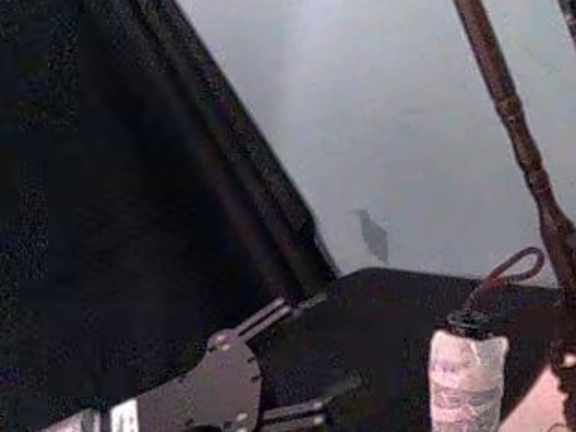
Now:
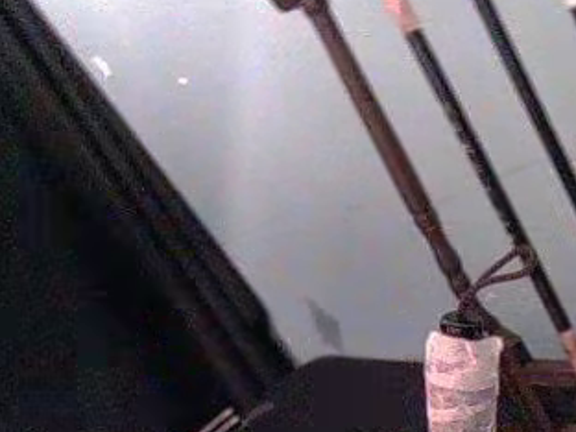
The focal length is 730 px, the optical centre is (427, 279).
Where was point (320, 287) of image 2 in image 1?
[372, 194]
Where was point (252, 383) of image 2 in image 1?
[294, 288]
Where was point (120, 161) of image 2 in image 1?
[176, 52]
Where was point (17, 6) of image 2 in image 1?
out of view
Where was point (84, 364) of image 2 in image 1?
[130, 256]
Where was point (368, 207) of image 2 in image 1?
[431, 110]
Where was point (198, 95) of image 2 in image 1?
out of view
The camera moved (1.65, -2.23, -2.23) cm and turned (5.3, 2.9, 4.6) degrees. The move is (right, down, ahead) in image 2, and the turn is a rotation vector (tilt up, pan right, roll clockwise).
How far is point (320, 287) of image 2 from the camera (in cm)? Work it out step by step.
Same point in image 1: (372, 194)
Lens distortion: small
Corrected for the turn = (372, 194) rotated by (-5.3, -2.9, -4.6) degrees = (331, 268)
Parallax in y = 268 - 287 = -19 px
Pixels from centre = 268 - 279 = -11 px
Depth = (focal length * move down - pixels from centre * move ahead) / parallax = (730 * (-2.23) - (-11) * (-2.23)) / (-19) = (-1627.9 - 24.53) / (-19) = -1652.43 / (-19) = 87.0 cm
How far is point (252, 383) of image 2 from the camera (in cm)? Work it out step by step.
Same point in image 1: (294, 288)
Lens distortion: small
Corrected for the turn = (294, 288) rotated by (-5.3, -2.9, -4.6) degrees = (258, 369)
Parallax in y = 369 - 383 = -14 px
Pixels from centre = 369 - 279 = 90 px
Depth = (focal length * move down - pixels from centre * move ahead) / parallax = (730 * (-2.23) - 90 * (-2.23)) / (-14) = (-1627.9 - (-200.7)) / (-14) = -1427.2 / (-14) = 101.9 cm
